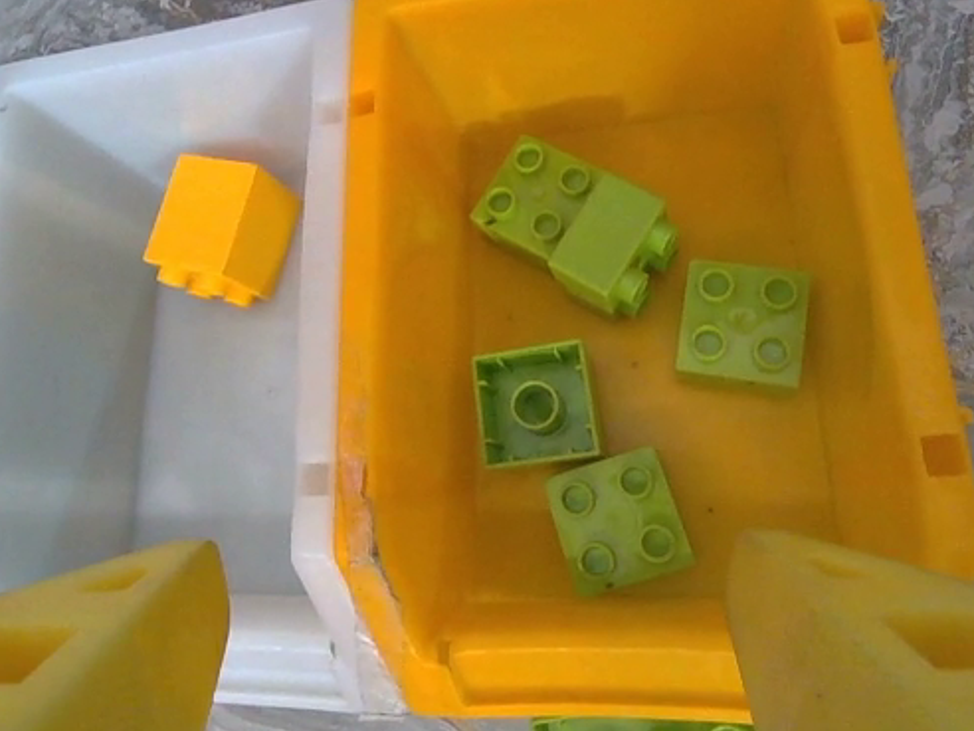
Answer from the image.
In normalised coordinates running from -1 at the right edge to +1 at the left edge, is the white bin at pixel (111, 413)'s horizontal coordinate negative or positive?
Positive
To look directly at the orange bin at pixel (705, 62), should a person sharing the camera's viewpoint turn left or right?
Right
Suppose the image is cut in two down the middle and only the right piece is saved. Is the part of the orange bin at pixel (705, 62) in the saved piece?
Yes
